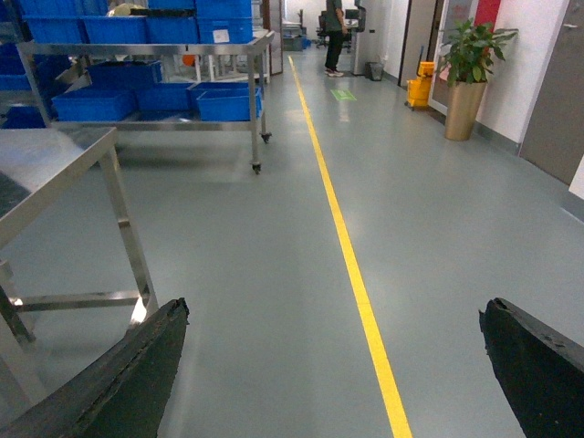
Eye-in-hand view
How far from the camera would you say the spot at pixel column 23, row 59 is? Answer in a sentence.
Relative to the camera, the spot at pixel column 23, row 59 sits at a depth of 91 inches.
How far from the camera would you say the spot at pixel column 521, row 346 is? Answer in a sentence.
Relative to the camera, the spot at pixel column 521, row 346 sits at a depth of 3 inches.
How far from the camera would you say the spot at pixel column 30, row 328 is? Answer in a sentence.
Relative to the camera, the spot at pixel column 30, row 328 sits at a depth of 53 inches.
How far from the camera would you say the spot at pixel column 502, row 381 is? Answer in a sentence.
Relative to the camera, the spot at pixel column 502, row 381 sits at a depth of 4 inches.
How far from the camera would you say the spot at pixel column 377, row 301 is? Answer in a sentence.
Relative to the camera, the spot at pixel column 377, row 301 sits at a depth of 61 inches.
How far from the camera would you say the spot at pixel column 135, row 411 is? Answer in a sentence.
Relative to the camera, the spot at pixel column 135, row 411 sits at a depth of 3 inches.
